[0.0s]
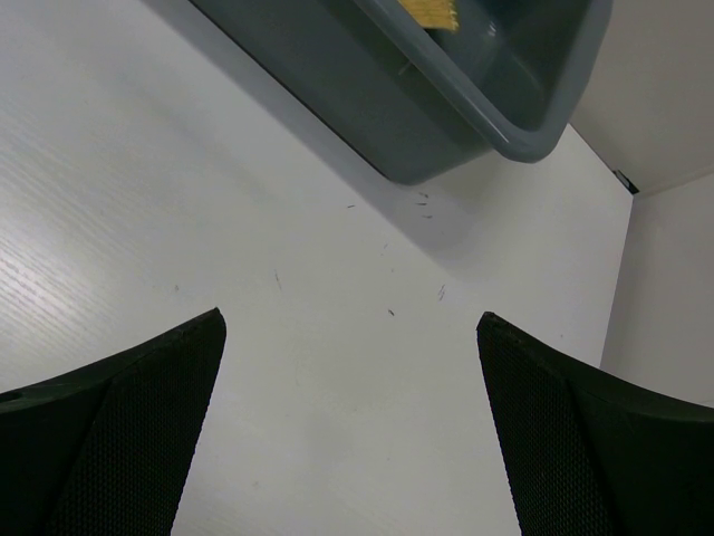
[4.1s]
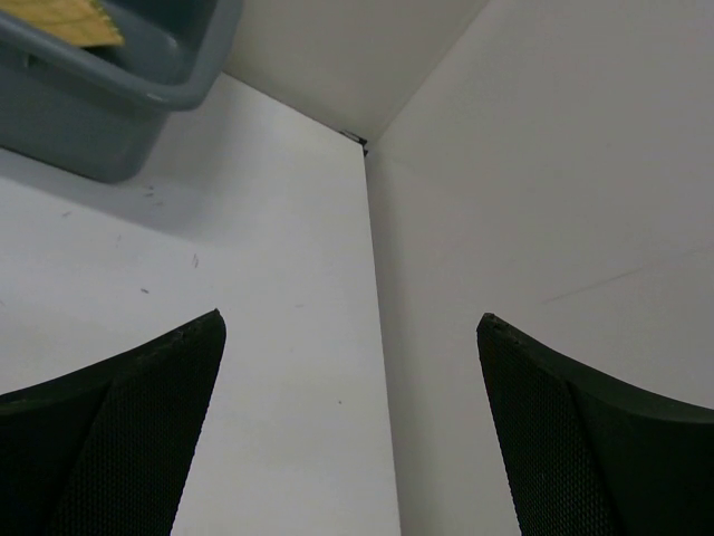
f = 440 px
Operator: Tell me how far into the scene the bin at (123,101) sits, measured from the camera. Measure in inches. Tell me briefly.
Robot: Close to 13.5 inches.
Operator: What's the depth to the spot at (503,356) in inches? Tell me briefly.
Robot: Close to 4.7 inches.
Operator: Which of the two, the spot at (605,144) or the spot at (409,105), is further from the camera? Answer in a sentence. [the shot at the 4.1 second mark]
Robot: The spot at (409,105), it's more distant.
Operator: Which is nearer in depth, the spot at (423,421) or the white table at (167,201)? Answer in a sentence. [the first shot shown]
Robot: I'd say the white table at (167,201).
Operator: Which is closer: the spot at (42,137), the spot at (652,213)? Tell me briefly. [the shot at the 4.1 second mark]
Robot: Closer: the spot at (652,213)
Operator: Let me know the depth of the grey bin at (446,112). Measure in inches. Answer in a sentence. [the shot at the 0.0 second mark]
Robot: Its depth is about 11.8 inches.
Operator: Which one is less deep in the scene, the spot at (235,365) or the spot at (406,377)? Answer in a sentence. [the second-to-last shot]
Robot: The spot at (235,365) is closer.
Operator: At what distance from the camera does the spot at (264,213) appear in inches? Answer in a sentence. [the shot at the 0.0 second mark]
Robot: Its depth is about 13.4 inches.
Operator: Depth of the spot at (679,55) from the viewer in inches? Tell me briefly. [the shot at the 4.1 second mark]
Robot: Roughly 13.6 inches from the viewpoint.
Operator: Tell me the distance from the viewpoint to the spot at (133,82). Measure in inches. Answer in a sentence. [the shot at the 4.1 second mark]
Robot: The camera is 12.7 inches from the spot at (133,82).
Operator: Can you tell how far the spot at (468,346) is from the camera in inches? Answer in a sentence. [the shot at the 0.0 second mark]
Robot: I'd estimate 16.2 inches.
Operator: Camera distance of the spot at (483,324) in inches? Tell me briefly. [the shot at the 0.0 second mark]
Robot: Roughly 5.6 inches.
